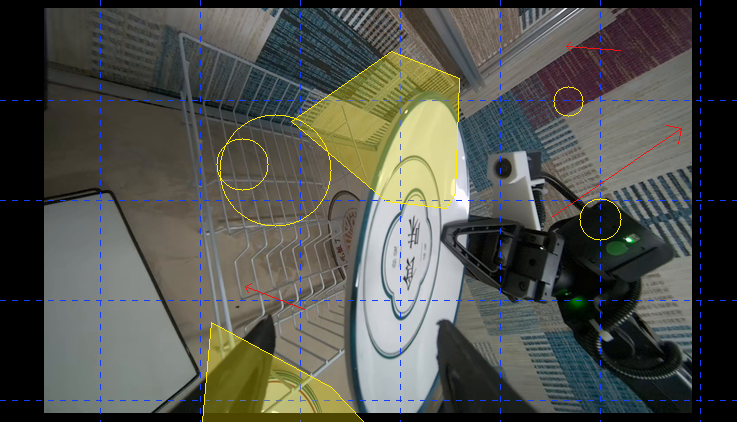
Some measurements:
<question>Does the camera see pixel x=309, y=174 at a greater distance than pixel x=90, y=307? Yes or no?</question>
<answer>yes</answer>
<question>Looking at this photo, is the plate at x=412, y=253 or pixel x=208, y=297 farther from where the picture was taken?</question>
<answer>pixel x=208, y=297</answer>
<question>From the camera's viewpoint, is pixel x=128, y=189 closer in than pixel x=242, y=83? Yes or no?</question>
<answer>yes</answer>
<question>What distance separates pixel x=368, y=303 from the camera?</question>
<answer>0.103 m</answer>
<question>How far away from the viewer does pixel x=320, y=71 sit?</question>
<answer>0.487 m</answer>
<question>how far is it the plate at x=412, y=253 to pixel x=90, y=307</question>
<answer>0.303 m</answer>
